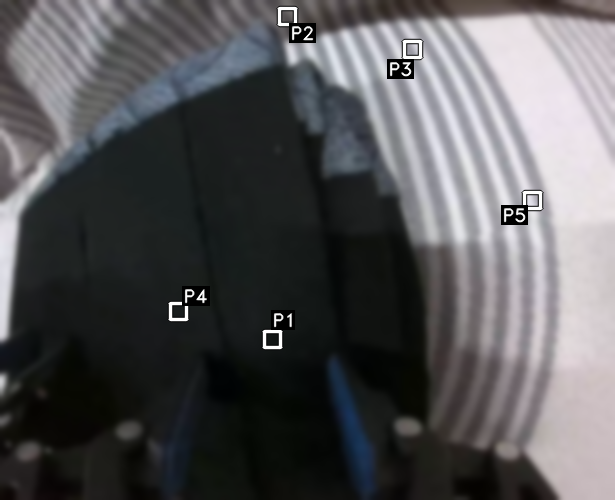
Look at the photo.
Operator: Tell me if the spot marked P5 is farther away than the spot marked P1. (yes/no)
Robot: yes
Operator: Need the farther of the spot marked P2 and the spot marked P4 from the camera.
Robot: spot marked P2
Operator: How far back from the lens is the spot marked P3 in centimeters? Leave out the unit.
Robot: 18.9
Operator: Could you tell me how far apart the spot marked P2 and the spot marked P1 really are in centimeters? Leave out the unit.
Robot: 20.1
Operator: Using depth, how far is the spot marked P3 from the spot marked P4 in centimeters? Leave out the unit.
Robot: 20.0
